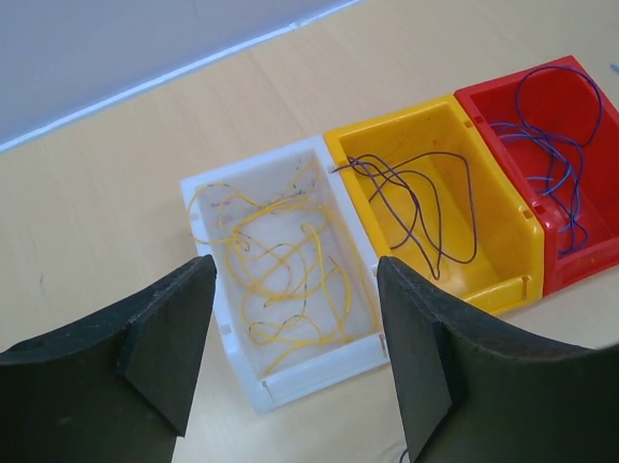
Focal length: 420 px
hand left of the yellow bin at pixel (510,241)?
Yes
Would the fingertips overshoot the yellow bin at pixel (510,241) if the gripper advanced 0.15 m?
Yes
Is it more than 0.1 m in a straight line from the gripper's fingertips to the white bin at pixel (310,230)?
Yes
